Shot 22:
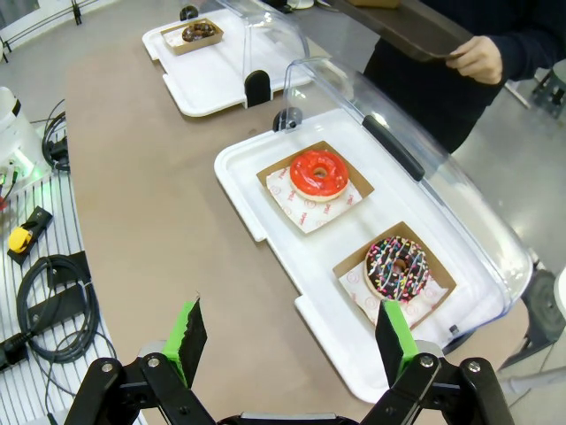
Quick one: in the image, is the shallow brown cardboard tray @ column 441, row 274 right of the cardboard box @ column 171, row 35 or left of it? right
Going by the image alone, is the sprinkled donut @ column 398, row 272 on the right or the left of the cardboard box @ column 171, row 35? right
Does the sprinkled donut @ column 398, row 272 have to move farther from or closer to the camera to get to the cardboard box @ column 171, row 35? farther
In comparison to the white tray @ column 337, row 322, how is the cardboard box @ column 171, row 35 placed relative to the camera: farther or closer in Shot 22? farther
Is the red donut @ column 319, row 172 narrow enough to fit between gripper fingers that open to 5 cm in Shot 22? no
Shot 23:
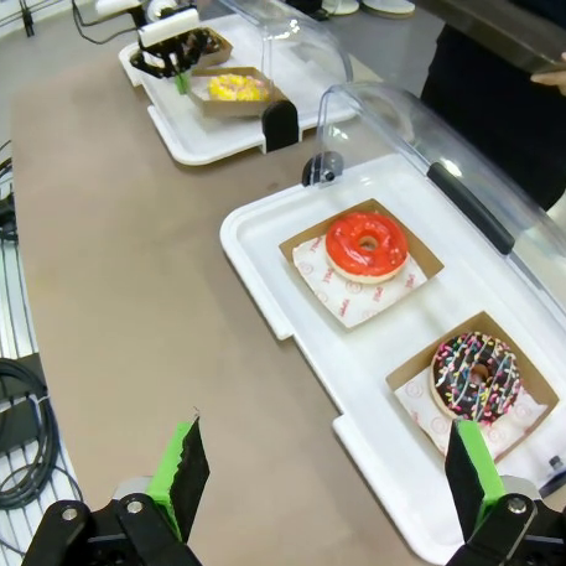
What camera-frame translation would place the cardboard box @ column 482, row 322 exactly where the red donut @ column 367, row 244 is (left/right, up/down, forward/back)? 11.9 cm left, 8.7 cm up, 4.5 cm forward
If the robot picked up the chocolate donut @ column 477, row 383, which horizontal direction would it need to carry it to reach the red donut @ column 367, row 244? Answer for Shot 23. left
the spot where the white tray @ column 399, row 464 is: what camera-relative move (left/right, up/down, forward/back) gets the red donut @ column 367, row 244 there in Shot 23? 2.2 cm right, 21.9 cm down, 9.6 cm back
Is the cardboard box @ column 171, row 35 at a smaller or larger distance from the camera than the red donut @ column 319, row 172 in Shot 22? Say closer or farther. farther
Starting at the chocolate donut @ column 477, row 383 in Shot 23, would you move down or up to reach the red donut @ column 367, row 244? up
